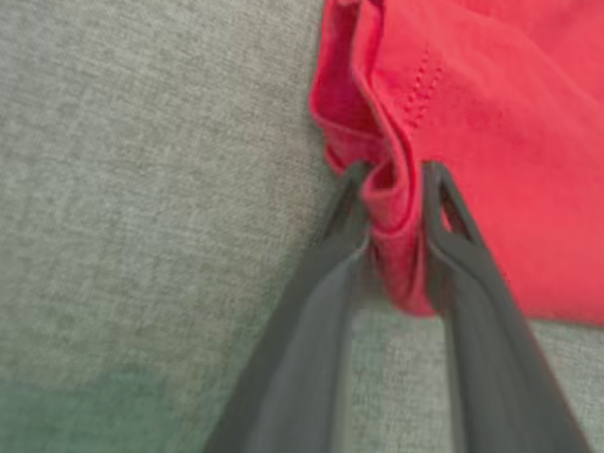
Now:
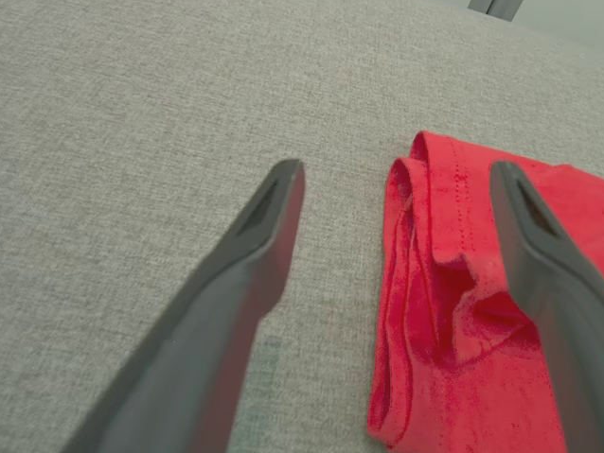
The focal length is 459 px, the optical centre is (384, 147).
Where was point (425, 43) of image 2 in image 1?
out of view
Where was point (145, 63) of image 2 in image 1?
out of view
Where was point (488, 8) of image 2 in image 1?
out of view
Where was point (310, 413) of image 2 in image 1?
[176, 43]
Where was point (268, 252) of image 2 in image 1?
on the gripper
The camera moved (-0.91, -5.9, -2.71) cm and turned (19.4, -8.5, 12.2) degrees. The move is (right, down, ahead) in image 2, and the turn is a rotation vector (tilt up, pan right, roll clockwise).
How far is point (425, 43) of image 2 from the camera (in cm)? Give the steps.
In image 1: out of view, so can't triangulate
Estimated depth ≈ 30.9 cm
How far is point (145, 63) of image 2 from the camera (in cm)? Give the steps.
In image 1: out of view, so can't triangulate
Estimated depth ≈ 21.6 cm
